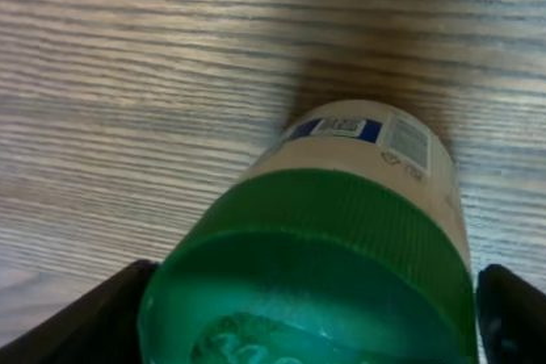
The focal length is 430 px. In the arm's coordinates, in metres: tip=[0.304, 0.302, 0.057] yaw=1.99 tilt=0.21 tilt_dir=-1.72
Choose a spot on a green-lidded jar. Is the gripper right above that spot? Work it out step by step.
Green-lidded jar: at (314, 276)
Going straight down, the gripper lands at: (362, 170)
Error right in the image ≈ 0.002 m
Error up in the image ≈ 0.020 m (measured parallel to the ground, though from here the point appears below the landing spot)
Image right, in the arm's axes = (cos(yaw), sin(yaw)) = (cos(1.99), sin(1.99)) = (-0.407, 0.913)
Image up, in the arm's axes = (-sin(yaw), cos(yaw)) = (-0.913, -0.407)
Move = error right × image right + error up × image up = 0.002 × (-0.407, 0.913) + 0.020 × (-0.913, -0.407) = (-0.019, -0.006) m
Target = tip + move = (0.304, 0.302) + (-0.019, -0.006) = (0.285, 0.296) m
Distance to move = √((-0.019)² + (-0.006)²) = 0.01992 m
Lined up (within 0.02 m)? 0.01992 < 0.02, so yes
